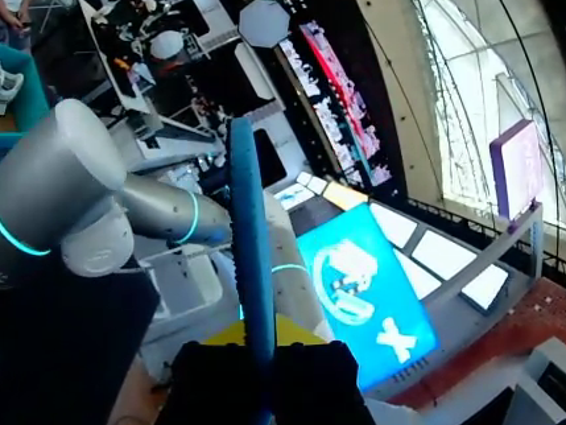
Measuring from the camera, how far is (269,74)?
657.2 centimetres

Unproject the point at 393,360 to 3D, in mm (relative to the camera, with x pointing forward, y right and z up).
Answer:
(1407, 670, -884)

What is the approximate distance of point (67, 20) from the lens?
5.189ft

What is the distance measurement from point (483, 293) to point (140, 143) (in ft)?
12.07

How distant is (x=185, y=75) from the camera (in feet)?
18.58

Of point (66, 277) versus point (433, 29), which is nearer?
point (66, 277)

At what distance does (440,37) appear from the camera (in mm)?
4206

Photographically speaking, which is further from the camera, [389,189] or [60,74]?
[389,189]

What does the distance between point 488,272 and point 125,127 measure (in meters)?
3.92

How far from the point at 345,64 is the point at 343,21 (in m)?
1.12

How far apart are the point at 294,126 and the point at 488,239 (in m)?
5.34

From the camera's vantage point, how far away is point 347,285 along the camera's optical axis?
5.127 ft

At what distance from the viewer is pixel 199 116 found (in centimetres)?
587.3

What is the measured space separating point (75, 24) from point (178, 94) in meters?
3.92

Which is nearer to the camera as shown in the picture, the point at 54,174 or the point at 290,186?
the point at 54,174

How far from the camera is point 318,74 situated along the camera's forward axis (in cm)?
634.6

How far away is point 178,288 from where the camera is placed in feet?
5.58

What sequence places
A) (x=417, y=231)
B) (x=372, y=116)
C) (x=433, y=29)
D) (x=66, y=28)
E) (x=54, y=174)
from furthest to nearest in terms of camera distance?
(x=372, y=116)
(x=433, y=29)
(x=417, y=231)
(x=66, y=28)
(x=54, y=174)

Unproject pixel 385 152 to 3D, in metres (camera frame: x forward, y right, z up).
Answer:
(6.620, 2.610, 1.502)

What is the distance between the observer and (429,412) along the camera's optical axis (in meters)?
1.52

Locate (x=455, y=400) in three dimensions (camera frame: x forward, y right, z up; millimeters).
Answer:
(1473, 1351, -1444)

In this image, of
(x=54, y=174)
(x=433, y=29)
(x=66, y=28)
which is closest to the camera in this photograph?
(x=54, y=174)

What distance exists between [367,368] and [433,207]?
5.02 meters
